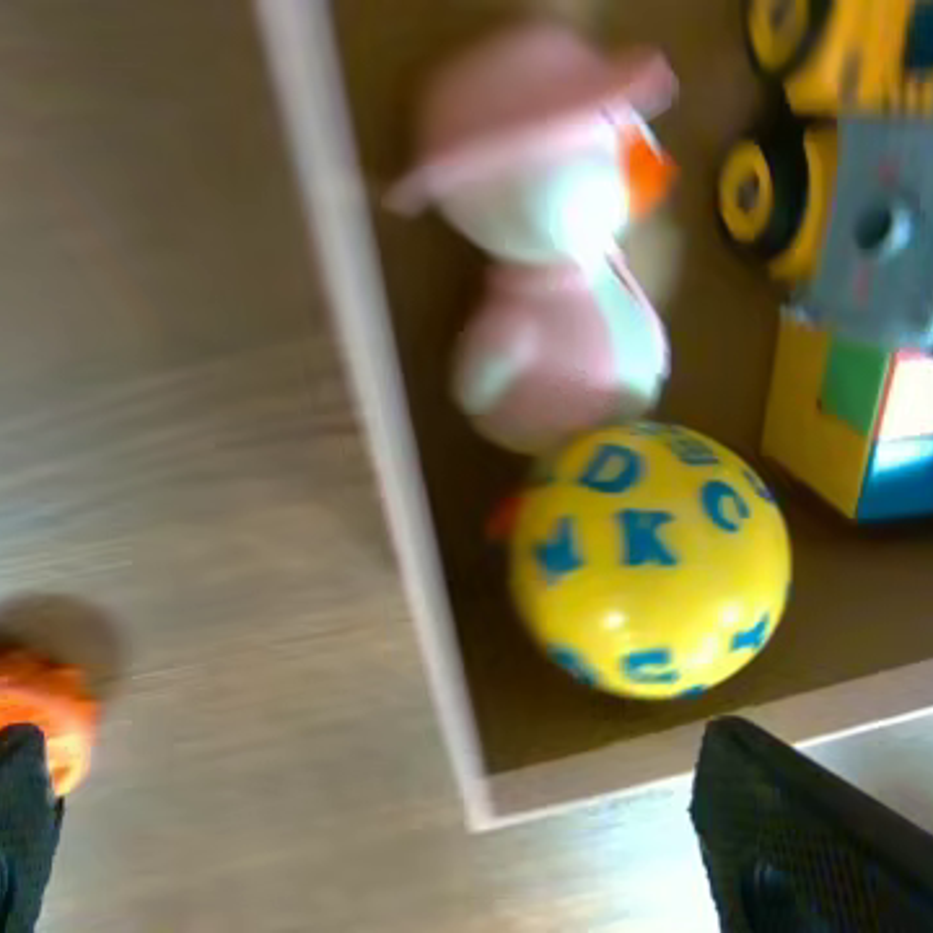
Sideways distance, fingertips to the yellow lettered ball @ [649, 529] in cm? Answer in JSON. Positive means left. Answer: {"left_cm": -5.8}
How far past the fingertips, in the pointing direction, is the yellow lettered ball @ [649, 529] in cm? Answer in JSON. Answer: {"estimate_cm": 8.6}
